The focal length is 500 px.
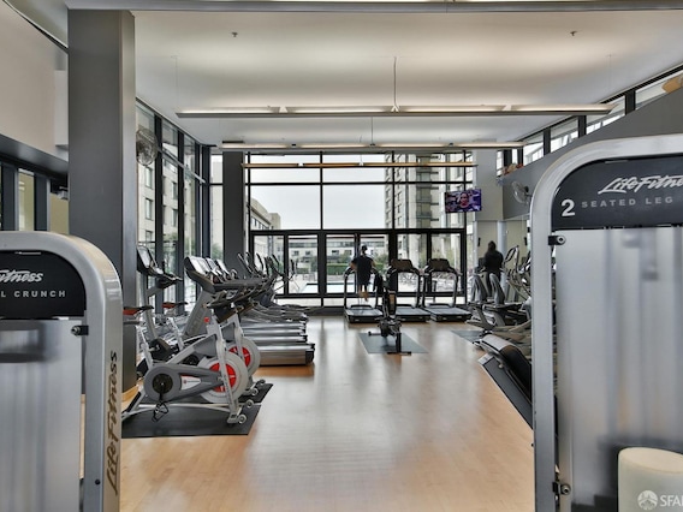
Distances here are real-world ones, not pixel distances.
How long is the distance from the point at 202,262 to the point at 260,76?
299 cm

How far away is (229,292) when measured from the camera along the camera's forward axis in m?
4.50

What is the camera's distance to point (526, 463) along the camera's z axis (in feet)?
10.6

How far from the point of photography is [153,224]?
29.0 ft

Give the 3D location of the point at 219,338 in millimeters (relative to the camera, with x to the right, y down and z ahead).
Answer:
(-1014, 684, 4158)

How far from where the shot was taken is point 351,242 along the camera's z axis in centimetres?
1265

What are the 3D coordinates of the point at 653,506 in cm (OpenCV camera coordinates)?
(102, 82, 166)

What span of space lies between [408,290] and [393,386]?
25.0 ft

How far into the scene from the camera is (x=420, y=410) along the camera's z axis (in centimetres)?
436

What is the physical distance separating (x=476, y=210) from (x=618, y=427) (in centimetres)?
1046

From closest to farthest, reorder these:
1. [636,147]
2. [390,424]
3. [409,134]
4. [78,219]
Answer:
[636,147] < [390,424] < [78,219] < [409,134]

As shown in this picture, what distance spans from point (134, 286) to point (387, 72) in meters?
4.67

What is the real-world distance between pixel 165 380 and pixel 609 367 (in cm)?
334

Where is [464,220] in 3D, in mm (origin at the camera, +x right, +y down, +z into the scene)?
(3085, -888, 12632)

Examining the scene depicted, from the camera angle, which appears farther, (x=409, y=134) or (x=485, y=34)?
(x=409, y=134)

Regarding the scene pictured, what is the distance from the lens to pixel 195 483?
2.96 m

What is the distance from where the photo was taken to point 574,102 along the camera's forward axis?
8.92m

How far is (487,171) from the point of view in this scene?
1222cm

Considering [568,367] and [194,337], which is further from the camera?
[194,337]

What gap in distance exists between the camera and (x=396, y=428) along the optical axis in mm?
3901

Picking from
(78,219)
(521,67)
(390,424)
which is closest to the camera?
(390,424)

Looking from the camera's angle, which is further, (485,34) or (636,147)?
(485,34)

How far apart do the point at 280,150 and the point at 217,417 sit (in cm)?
633
